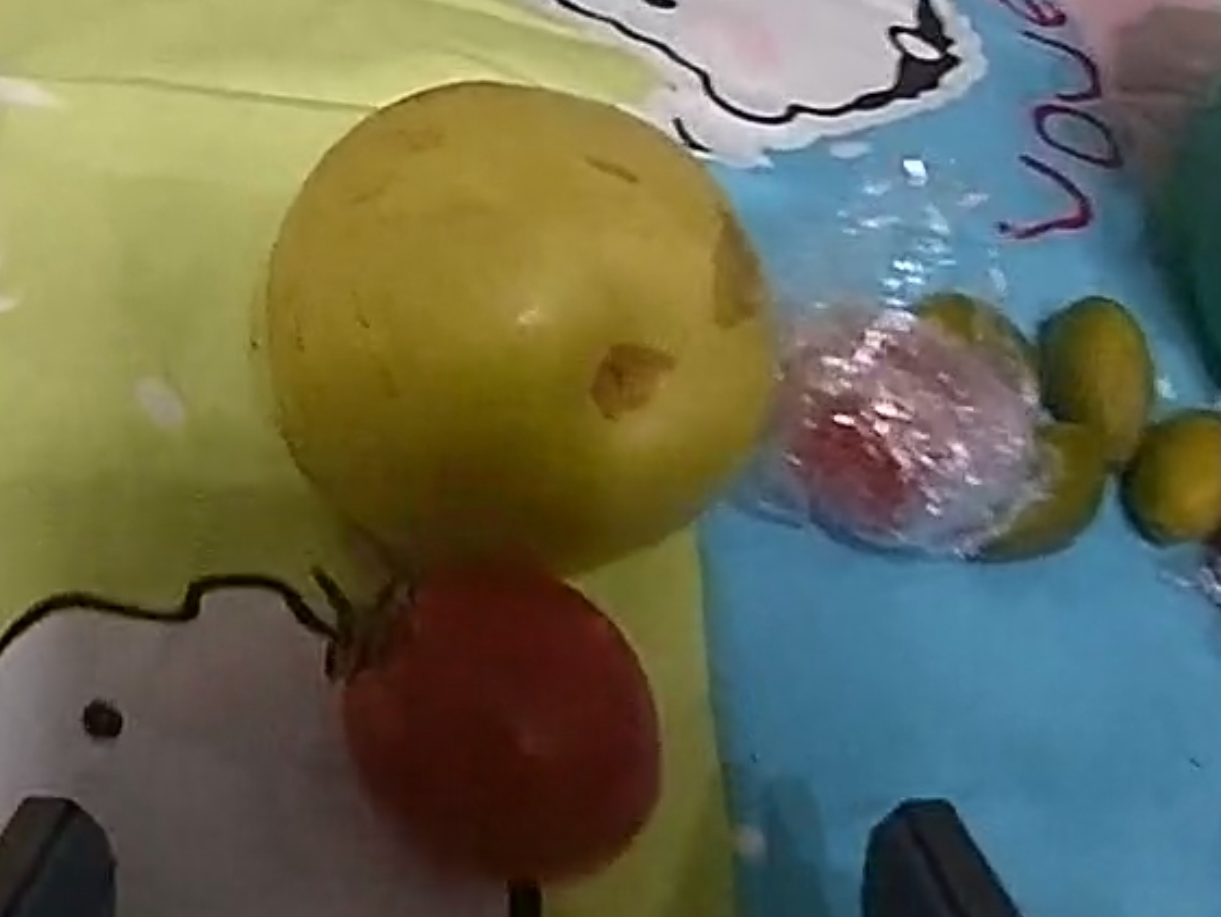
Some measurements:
Question: Estimate the width of the red tomato located at (500, 720): is it above 1.5 centimetres?
Answer: Yes

Question: i want the yellow-green pear located at (513, 320) where the red tomato located at (500, 720) is. how far left/right, up/down and forward/back in camera terms? I need it in cm.
Answer: 0 centimetres to the left / 4 centimetres down / 0 centimetres back

